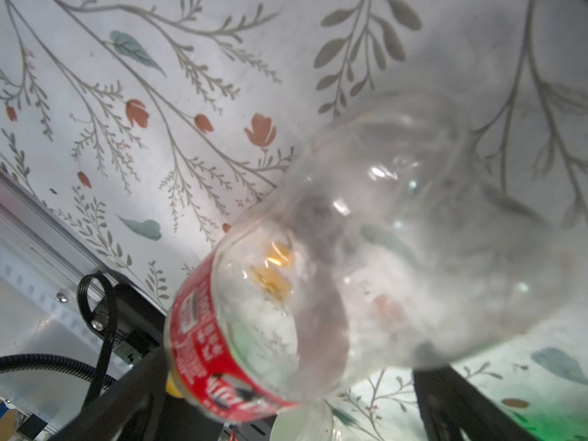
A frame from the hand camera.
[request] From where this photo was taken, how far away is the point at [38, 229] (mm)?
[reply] 167 mm
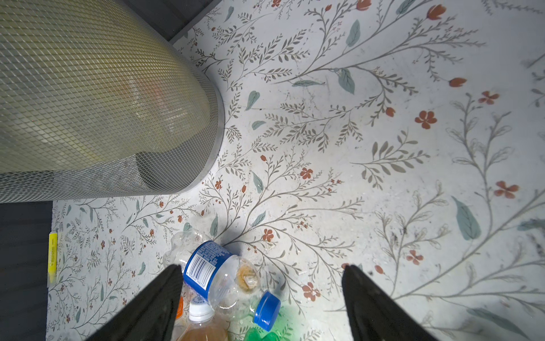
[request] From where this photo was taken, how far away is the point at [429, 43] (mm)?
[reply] 195 mm
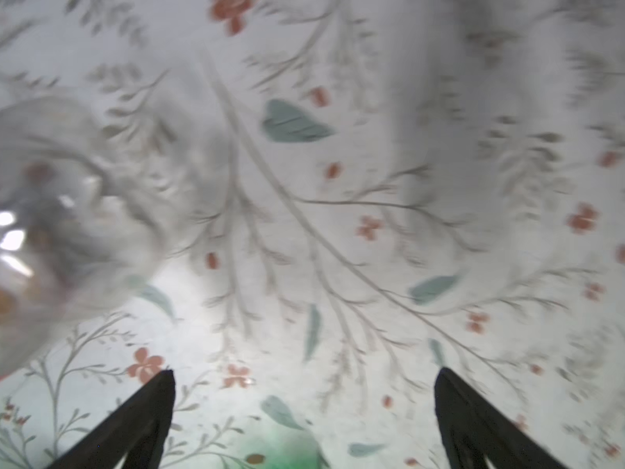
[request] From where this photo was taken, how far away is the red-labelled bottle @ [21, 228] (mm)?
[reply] 108 mm
